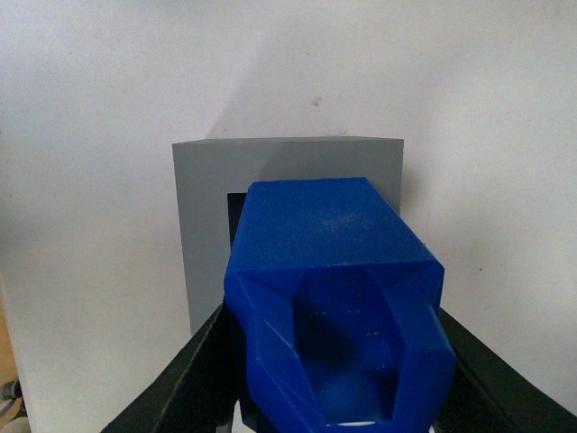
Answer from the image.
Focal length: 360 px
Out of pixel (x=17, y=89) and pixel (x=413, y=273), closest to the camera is pixel (x=413, y=273).
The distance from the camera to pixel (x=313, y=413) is 0.062 m.
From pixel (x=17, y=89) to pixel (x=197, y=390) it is 0.216 m.
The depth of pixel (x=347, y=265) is 0.071 m.
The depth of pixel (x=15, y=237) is 0.215 m.
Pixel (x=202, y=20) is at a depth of 0.198 m.
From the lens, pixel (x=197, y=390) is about 0.066 m away.
